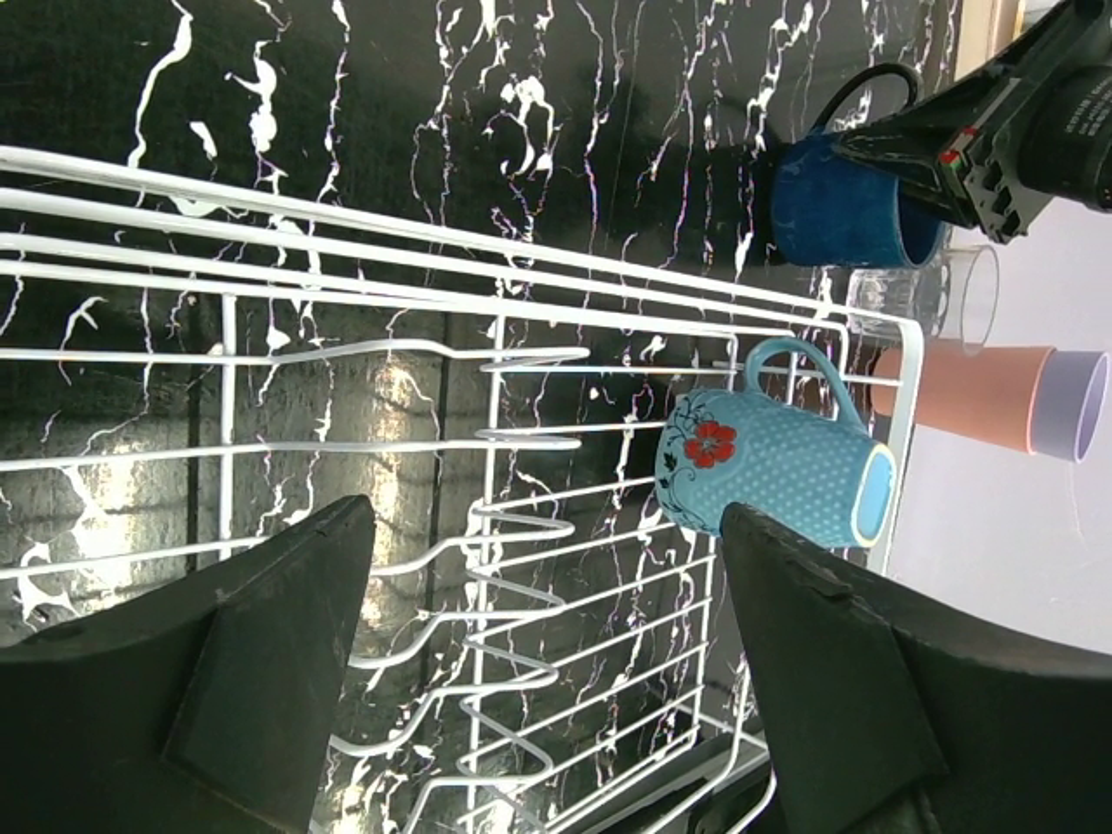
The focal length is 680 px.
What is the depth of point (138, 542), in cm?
22.1
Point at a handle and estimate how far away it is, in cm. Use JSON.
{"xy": [774, 346], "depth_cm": 39.2}
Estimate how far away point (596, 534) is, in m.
0.38
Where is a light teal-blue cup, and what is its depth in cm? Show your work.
Pixel: (812, 469)
Edges: (666, 426), (891, 452)
Span in the image = √((891 - 666)² + (452 - 426)²) = 226 px
Actual span ≈ 11.1 cm
Distance from the camera = focal length · actual span / span in the image = 680 · 11.1 / 226 = 33.4 cm
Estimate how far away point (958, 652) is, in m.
0.07
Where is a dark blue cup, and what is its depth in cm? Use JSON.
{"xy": [843, 212], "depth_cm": 40.4}
